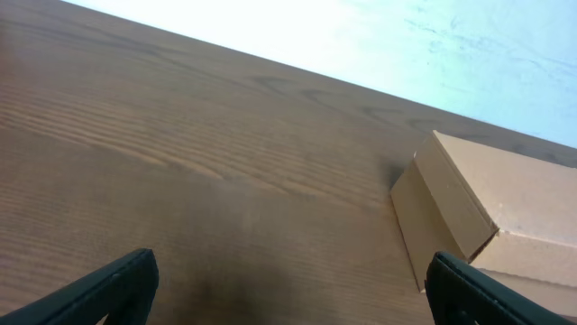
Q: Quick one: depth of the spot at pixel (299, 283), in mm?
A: The camera is 253 millimetres from the spot at pixel (299, 283).
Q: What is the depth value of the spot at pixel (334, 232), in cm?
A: Around 30.4 centimetres.
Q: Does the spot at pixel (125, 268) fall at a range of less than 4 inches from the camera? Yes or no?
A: Yes.
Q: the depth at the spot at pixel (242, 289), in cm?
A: Somewhere near 23.6 centimetres.
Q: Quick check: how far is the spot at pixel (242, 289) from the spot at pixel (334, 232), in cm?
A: roughly 11.2 centimetres
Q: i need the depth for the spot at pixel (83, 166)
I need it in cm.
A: I'd estimate 28.1 centimetres.
